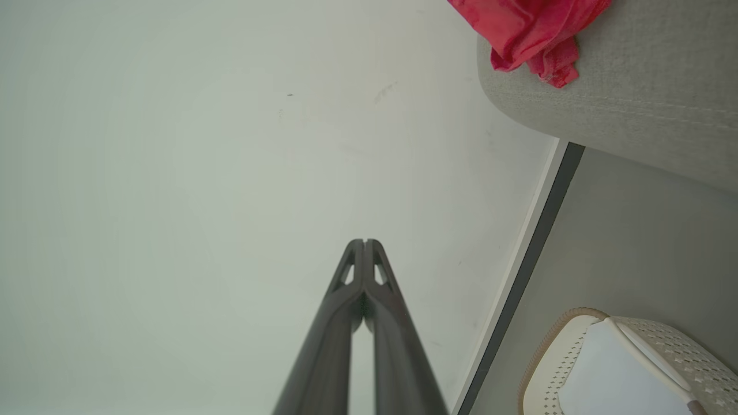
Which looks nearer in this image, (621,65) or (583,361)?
(621,65)

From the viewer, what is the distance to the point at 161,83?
0.473 metres

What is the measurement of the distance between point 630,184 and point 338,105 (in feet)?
1.763

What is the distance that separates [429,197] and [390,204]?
0.274 ft

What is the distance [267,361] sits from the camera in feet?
2.592

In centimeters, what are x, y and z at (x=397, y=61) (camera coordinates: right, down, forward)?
(5.5, -29.2, 47.9)

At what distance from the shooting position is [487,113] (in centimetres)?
52.6

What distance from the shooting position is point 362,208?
0.598 meters

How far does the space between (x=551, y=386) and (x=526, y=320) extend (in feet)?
0.782

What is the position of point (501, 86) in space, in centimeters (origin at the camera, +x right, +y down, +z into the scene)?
(15.6, -16.6, 31.5)

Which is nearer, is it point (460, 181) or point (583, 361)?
point (583, 361)

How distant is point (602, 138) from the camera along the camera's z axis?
227 mm

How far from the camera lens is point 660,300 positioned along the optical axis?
41.1 cm

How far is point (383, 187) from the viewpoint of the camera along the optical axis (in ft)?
1.901

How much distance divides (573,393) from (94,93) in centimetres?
99.4

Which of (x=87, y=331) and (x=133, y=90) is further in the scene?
(x=87, y=331)

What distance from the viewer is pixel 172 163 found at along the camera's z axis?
1.752ft

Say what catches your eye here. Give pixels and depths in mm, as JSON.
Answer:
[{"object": "seat", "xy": [634, 92], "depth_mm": 164}]
